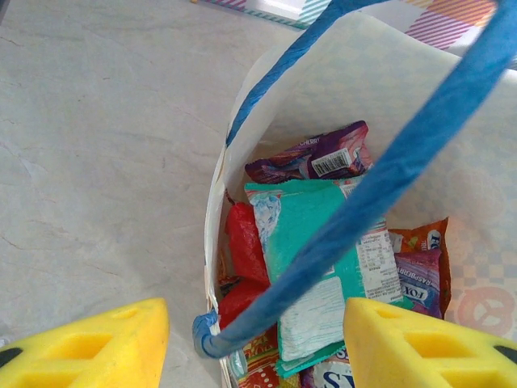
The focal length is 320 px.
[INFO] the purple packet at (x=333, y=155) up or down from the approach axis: down
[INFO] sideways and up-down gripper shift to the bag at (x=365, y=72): right 73 mm, up 54 mm
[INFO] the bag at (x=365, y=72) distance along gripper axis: 154 mm
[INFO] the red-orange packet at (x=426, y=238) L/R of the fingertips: right
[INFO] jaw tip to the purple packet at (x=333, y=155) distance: 227 mm
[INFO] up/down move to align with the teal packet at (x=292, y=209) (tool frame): down 45 mm
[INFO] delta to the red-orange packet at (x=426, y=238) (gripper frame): right 173 mm, down 106 mm, forward 198 mm
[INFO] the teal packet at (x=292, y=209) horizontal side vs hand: right
